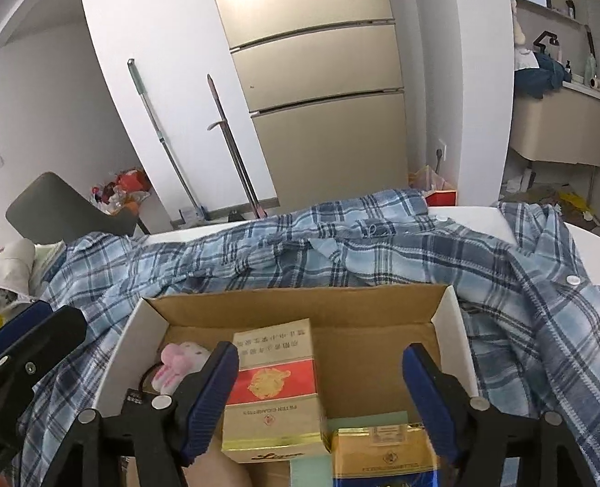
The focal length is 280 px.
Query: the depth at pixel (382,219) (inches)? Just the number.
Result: 10.8
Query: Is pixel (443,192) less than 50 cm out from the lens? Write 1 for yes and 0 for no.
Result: 0
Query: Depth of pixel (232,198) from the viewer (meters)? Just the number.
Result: 1.728
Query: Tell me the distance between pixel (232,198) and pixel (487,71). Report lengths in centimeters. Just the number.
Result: 153.2
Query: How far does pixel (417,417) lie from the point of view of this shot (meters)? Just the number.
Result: 0.134
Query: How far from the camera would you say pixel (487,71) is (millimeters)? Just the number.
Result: 729
